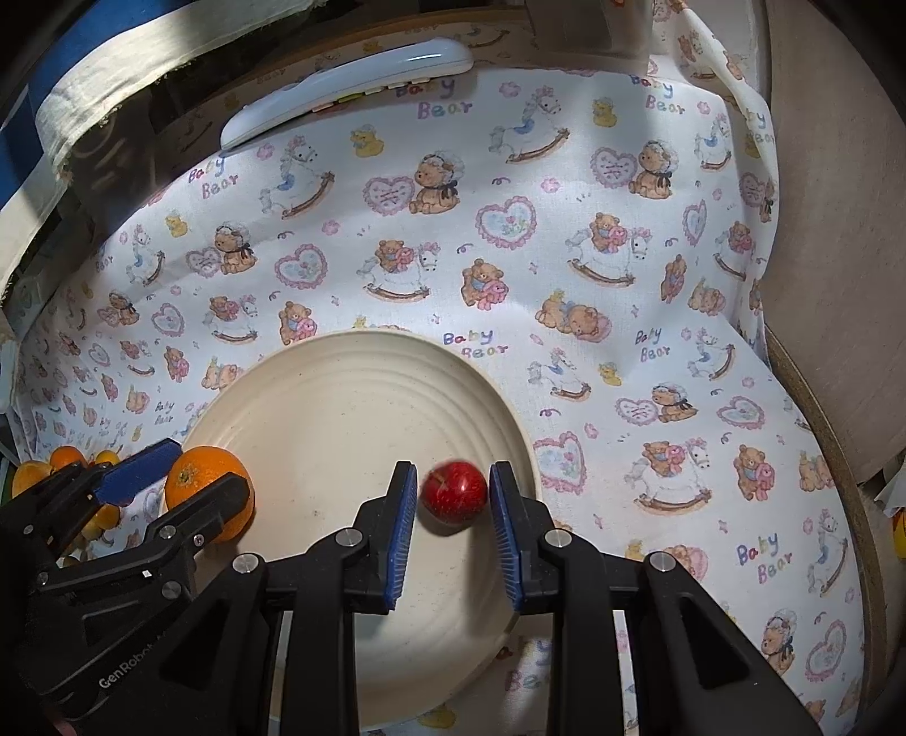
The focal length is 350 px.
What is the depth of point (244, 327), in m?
0.22
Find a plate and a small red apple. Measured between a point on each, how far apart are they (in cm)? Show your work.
Plate: pixel (340, 397), depth ≈ 18.4 cm
Small red apple: pixel (454, 491), depth ≈ 12.2 cm
Gap in the image plane ≈ 7.0 cm
Depth gap = 18.4 - 12.2 = 6.2 cm
Straight-line distance = √(gap in the image plane² + depth gap²) = √(7.0² + 6.2²) = 9.4 cm
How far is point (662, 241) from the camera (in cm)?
17.0
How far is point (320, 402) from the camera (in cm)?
18.4
